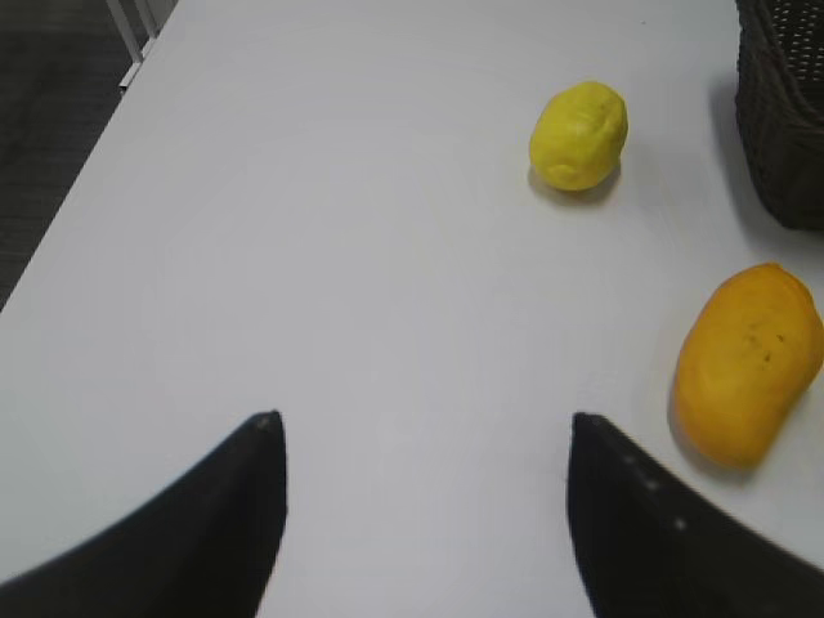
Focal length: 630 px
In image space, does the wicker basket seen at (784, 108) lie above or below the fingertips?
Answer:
above
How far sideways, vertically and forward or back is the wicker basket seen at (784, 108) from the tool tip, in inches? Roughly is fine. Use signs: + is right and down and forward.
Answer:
[9, -2, 12]
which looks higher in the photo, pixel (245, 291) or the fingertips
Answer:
pixel (245, 291)
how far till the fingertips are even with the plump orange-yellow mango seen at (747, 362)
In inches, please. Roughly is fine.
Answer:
8
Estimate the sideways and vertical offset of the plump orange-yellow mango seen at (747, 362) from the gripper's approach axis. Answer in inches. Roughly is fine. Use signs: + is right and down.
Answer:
[7, 3]
